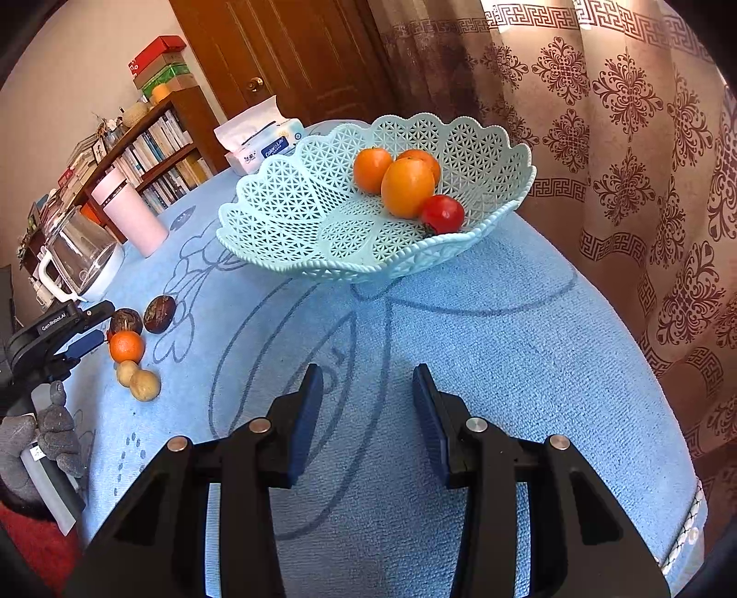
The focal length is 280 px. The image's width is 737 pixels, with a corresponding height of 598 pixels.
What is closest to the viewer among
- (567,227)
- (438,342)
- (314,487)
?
(314,487)

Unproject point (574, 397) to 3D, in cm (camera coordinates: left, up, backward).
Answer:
(-8.6, -3.9, -8.8)

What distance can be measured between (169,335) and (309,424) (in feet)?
0.651

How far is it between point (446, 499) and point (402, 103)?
3.713 feet

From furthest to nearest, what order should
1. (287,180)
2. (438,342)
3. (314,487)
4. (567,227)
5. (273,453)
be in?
(567,227) → (287,180) → (438,342) → (314,487) → (273,453)

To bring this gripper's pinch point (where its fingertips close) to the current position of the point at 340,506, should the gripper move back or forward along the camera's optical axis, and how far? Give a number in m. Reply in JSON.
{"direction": "back", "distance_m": 0.037}

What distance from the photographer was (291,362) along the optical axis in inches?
5.98

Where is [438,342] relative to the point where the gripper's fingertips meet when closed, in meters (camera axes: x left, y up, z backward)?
(-0.034, 0.017, -0.002)

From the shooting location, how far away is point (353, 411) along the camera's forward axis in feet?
0.399

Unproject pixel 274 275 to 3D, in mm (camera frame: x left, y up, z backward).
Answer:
(70, 20, -208)

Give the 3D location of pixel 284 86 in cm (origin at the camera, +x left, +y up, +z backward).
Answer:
(35.2, 94.4, -93.6)

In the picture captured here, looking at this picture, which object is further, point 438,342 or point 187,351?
point 187,351

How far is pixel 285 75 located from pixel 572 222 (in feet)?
3.980

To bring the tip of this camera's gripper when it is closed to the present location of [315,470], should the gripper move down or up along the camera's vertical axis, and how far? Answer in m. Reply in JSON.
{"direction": "down", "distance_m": 0.038}

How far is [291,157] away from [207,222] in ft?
0.589

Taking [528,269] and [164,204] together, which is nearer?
[528,269]

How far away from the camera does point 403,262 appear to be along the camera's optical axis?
10.8 cm

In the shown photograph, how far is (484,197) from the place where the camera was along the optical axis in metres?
0.174

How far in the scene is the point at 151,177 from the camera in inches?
37.29

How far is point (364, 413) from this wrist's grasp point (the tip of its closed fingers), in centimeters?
1.7

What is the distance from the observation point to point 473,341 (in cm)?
12.5

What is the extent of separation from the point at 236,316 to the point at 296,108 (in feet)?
4.018

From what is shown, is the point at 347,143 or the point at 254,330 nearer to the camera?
the point at 254,330

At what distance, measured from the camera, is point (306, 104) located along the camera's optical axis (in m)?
1.012

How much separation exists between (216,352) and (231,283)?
0.069 meters

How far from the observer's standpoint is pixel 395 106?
3.413 feet

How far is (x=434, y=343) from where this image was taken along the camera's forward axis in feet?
0.429
